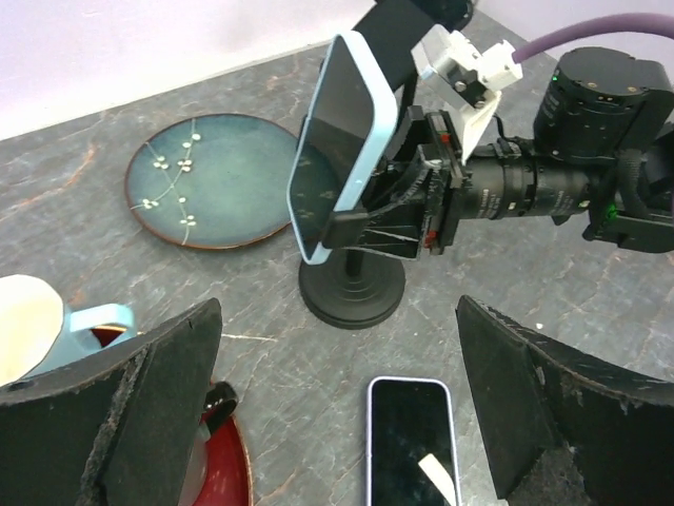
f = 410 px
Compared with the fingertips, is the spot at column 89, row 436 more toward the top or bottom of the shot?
Bottom
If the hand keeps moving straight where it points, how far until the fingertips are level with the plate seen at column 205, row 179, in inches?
Around 12 inches
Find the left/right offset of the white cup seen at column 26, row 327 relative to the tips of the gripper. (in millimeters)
Left 208 millimeters
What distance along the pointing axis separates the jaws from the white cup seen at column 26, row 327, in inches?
Around 2 inches
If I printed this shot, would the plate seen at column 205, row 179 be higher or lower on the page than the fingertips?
Higher
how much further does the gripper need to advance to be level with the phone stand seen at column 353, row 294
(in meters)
Around 0.15 meters
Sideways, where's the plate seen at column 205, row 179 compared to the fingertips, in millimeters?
Left 161 millimeters
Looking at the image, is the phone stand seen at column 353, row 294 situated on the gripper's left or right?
Right
